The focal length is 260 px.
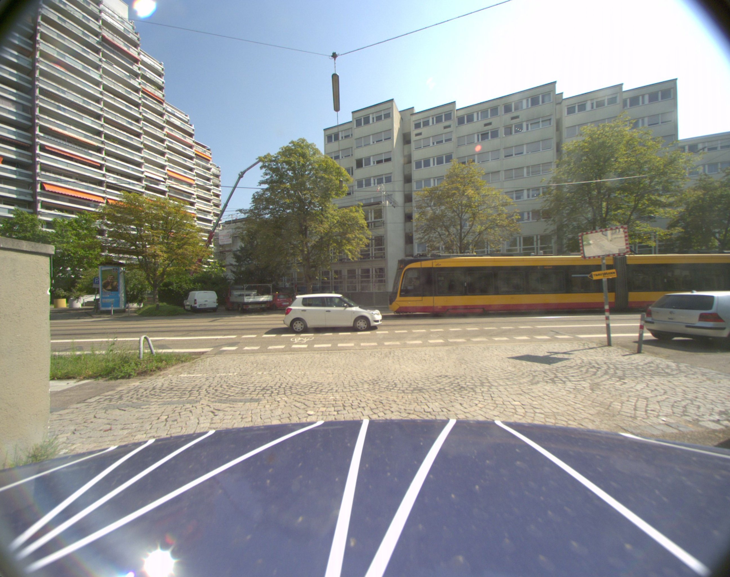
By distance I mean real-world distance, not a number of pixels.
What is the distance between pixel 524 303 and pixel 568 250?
6.02 meters

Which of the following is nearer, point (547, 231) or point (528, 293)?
point (528, 293)

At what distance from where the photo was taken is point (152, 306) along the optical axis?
837 inches

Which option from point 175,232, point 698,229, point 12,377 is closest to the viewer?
point 12,377

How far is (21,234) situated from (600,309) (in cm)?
5686

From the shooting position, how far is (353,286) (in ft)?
103

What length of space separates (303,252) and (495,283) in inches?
583

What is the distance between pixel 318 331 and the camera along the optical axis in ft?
35.0

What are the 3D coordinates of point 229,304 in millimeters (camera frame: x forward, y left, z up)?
(21871, 11728, -1159)

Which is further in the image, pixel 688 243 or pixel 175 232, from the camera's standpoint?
pixel 688 243

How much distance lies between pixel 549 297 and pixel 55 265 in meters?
51.5

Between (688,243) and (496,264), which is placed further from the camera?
(688,243)

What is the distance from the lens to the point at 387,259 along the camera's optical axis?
96.6 ft

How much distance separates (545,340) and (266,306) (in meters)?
17.7

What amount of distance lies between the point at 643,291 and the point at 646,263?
1.61m

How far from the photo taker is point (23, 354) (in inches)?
85.0

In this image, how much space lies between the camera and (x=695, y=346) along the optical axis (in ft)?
21.0

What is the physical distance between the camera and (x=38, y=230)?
1220 inches

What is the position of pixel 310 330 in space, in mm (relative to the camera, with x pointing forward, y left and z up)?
(10004, 2191, -1543)

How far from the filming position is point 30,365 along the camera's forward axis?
2.21m

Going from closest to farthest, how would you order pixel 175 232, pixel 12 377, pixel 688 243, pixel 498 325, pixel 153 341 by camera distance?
pixel 12 377 → pixel 153 341 → pixel 498 325 → pixel 175 232 → pixel 688 243

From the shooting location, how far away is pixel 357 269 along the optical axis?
31.0m

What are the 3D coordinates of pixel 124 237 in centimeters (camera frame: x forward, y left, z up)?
(2008, 1895, 423)
